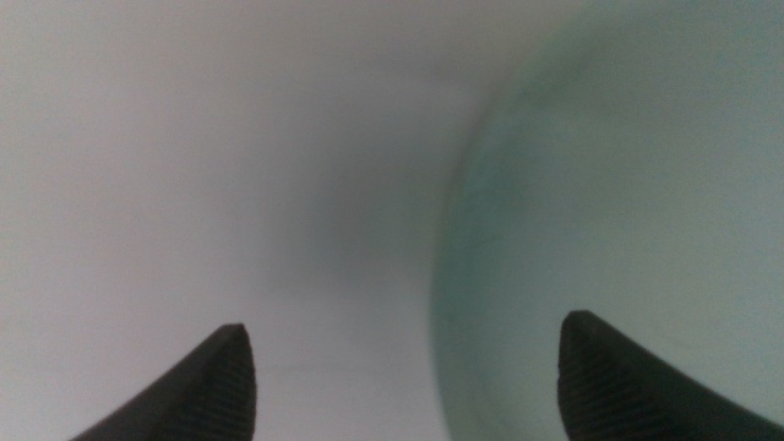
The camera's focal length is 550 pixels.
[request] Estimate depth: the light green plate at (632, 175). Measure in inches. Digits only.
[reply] 6.1
